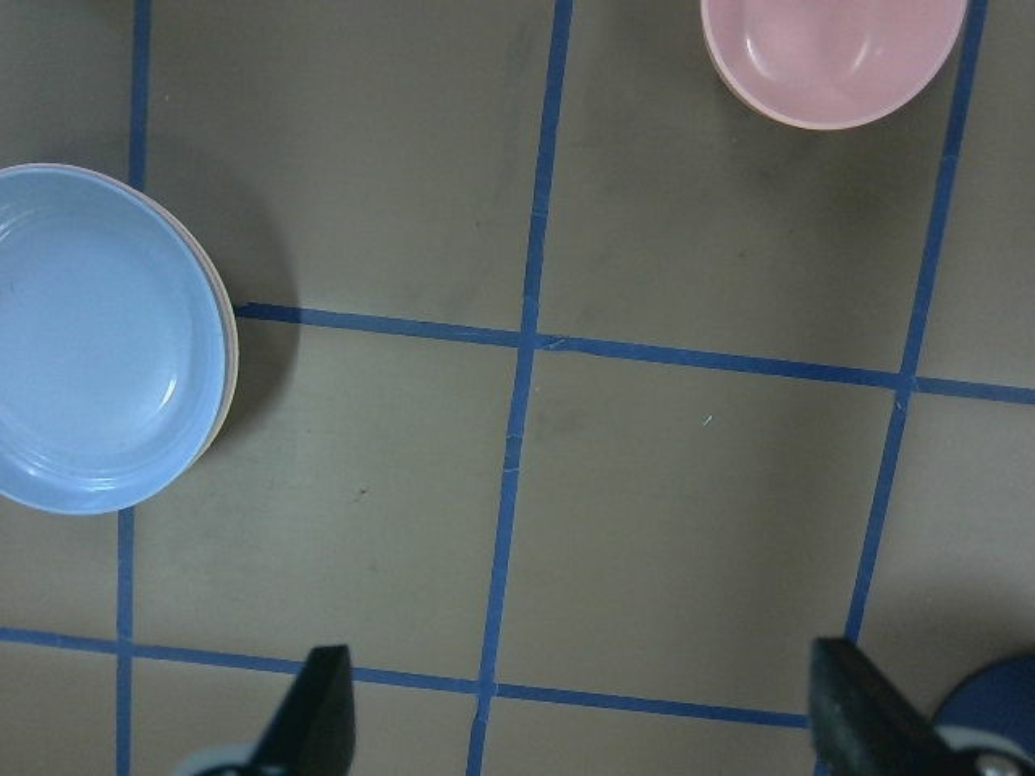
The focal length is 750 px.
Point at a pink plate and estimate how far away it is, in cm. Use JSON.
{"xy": [814, 63], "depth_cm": 42.7}
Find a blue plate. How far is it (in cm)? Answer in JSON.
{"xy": [114, 338], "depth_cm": 46.0}
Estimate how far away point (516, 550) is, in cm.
48.7
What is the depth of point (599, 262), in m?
0.456
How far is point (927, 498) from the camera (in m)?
0.479
